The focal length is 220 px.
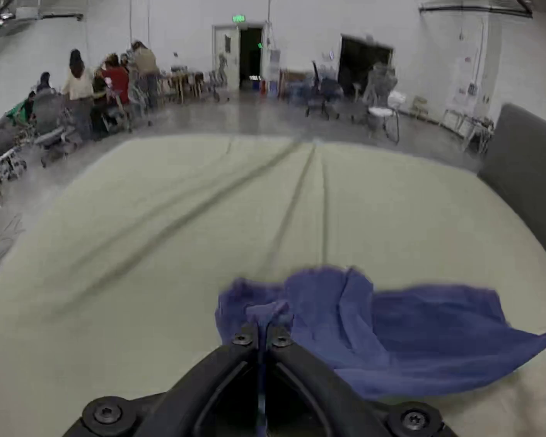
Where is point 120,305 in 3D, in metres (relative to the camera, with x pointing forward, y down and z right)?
(0.276, 0.136, -0.242)

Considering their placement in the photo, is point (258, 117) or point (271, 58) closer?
point (258, 117)

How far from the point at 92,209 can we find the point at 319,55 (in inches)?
259.50

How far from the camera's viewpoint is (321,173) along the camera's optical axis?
0.652m

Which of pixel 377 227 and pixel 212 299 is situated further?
pixel 377 227

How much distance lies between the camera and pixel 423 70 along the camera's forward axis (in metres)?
4.774

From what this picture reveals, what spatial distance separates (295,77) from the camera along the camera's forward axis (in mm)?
4934

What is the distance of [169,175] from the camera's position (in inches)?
23.70

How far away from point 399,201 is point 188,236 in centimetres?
56.1

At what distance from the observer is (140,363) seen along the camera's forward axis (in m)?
0.215

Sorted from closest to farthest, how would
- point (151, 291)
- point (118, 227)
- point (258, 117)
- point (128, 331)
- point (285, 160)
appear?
point (128, 331) → point (151, 291) → point (118, 227) → point (285, 160) → point (258, 117)

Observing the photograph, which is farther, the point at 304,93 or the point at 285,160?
the point at 304,93

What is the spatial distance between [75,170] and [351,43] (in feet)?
22.464

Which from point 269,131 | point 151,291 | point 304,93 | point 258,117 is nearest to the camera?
point 151,291

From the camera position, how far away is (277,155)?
0.736 meters

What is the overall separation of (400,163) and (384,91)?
9.537 ft

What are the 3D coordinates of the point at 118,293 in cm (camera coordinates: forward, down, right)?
(29.2, 12.2, -25.7)

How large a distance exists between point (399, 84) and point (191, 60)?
20.079 feet

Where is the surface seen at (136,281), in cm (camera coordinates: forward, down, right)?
(31.4, 10.5, -22.9)

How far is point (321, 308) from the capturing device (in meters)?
0.276

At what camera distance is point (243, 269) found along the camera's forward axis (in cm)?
35.6

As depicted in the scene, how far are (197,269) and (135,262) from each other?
12.3cm

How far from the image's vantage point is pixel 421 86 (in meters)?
5.109
